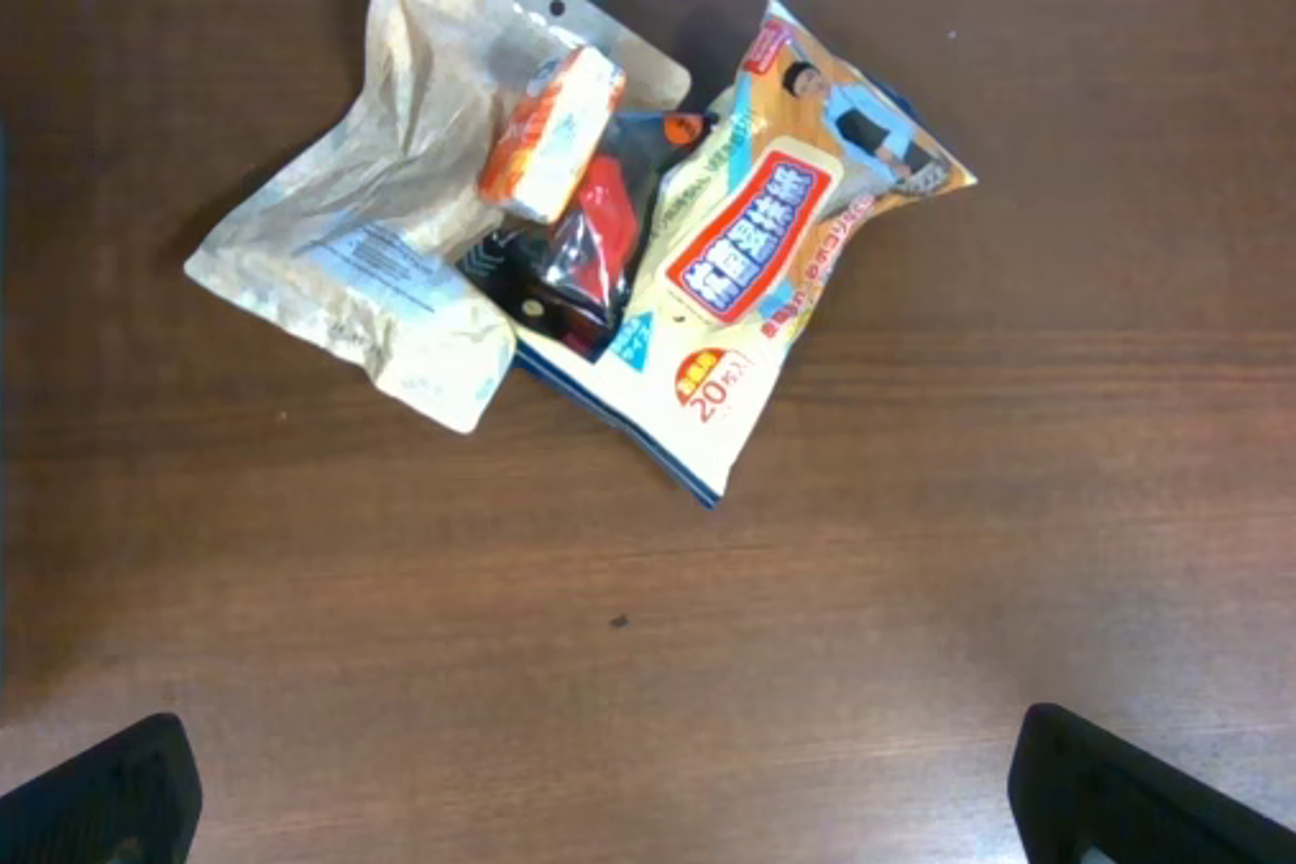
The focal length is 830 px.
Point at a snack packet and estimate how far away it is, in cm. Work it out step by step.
Position in the image: (816, 157)
Endpoints: (609, 418), (876, 87)
Size in pixels = sqrt((876 - 609)^2 + (418 - 87)^2) = 425 px
Physical size: about 19.9 cm
Depth = focal length * physical size / size in pixels = 830 * 19.9 / 425 = 38.9 cm
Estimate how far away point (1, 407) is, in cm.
38.7
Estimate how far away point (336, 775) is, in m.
0.379
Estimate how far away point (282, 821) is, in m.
0.374
